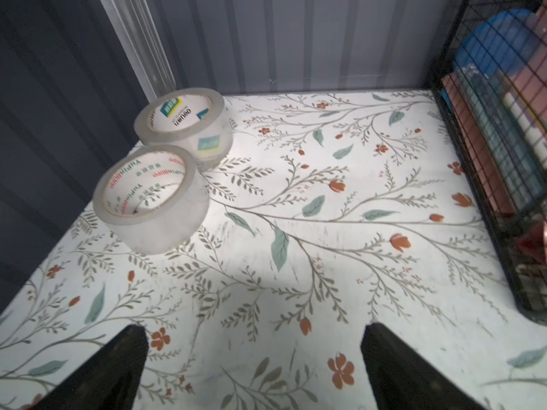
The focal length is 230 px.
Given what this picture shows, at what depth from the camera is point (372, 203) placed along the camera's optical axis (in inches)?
8.94

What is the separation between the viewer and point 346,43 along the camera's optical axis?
345 millimetres

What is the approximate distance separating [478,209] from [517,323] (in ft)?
0.284

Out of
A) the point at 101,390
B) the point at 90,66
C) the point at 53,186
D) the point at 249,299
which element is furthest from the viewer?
the point at 90,66

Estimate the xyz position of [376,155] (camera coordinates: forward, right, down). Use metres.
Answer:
(0.265, 0.111, -0.051)

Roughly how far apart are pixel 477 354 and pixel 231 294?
161 mm

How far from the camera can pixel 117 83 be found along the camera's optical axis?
33.9 centimetres

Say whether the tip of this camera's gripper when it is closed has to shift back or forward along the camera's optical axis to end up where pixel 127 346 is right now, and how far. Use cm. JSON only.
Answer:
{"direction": "back", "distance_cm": 1.7}

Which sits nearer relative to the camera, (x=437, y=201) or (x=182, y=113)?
(x=437, y=201)

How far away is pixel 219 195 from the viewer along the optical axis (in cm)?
24.7

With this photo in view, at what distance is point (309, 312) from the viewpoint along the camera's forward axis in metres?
0.172

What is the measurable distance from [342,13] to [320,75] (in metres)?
0.078

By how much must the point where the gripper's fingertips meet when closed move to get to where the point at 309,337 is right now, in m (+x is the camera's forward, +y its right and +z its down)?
(0.067, 0.033, 0.035)

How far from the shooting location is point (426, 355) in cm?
15.3

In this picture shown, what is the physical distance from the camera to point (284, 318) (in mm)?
169

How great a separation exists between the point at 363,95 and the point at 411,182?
0.162 metres

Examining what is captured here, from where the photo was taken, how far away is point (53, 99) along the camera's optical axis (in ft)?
0.824

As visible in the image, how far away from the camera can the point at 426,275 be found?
18.4cm

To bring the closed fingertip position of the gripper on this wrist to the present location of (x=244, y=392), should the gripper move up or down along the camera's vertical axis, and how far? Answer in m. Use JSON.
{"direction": "down", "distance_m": 0.061}

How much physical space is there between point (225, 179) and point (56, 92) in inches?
9.08

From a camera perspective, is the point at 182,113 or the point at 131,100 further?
the point at 131,100

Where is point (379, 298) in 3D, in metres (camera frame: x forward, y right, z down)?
(0.175, 0.075, 0.063)

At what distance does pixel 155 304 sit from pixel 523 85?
0.406 m

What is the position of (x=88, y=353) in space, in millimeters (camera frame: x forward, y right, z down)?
(160, -141, 105)

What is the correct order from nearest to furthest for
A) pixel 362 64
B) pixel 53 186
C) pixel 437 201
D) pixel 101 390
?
pixel 101 390 → pixel 437 201 → pixel 53 186 → pixel 362 64

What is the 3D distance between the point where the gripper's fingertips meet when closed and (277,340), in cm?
7.7

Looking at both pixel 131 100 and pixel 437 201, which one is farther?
pixel 131 100
